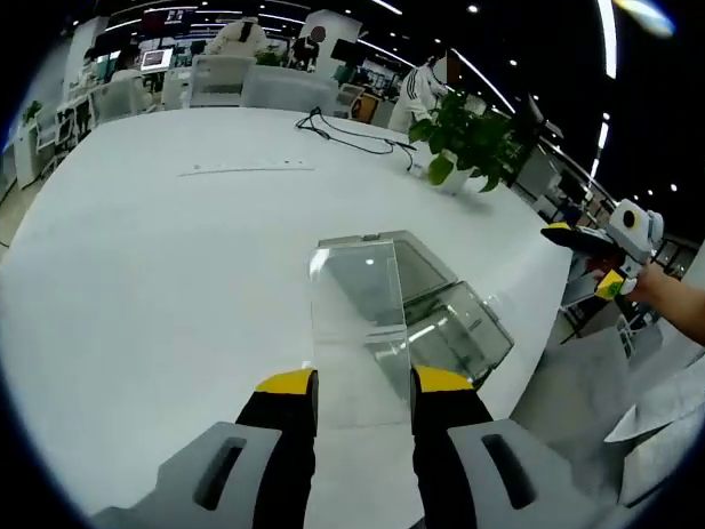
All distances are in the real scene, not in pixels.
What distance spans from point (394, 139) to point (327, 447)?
1.14 m

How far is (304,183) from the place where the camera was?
0.44m

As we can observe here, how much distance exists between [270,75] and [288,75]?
0.320 feet

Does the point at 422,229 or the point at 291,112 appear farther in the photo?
the point at 291,112

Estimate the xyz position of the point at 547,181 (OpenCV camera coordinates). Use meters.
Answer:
(4.183, -1.805, 3.676)

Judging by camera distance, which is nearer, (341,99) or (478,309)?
(478,309)

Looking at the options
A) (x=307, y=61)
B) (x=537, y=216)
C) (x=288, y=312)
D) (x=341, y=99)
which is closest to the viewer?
(x=288, y=312)

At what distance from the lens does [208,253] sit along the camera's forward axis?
0.25 metres

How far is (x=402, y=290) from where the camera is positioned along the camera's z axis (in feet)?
0.93

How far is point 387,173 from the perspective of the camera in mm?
633

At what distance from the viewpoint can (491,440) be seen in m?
0.05

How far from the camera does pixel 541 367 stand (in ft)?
0.96

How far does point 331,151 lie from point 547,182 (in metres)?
5.43

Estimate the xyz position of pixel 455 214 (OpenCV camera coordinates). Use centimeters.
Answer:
(27.5, -13.6, 59.6)

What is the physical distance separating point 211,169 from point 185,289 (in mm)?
279

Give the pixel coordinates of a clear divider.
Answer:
[359, 322]

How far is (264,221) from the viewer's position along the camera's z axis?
32.5 cm

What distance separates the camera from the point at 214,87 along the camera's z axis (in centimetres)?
105.1
